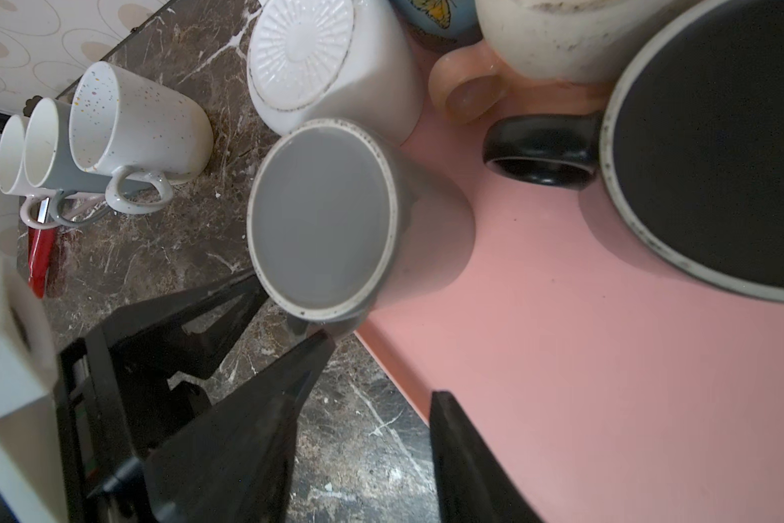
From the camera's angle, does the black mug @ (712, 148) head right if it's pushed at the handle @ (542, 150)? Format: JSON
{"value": "no"}
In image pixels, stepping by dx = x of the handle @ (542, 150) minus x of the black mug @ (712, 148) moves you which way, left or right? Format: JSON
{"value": "left"}
